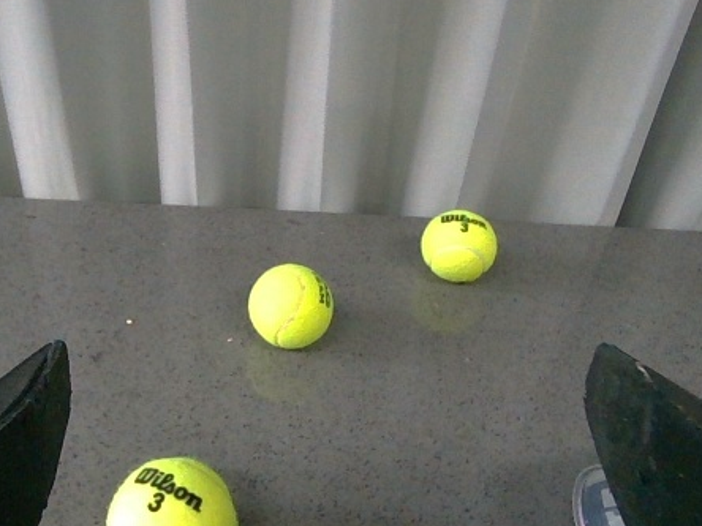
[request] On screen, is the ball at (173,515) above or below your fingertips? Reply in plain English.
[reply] The ball at (173,515) appears below the fingertips in the frame.
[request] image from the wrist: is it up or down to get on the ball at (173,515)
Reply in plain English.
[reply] In the wrist camera image, pointing straight at the ball at (173,515) requires the gripper to move down.
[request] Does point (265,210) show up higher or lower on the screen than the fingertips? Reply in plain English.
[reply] Point (265,210) is higher in the photo.
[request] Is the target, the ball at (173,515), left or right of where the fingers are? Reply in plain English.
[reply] Relative to my fingers, the ball at (173,515) is on my left.
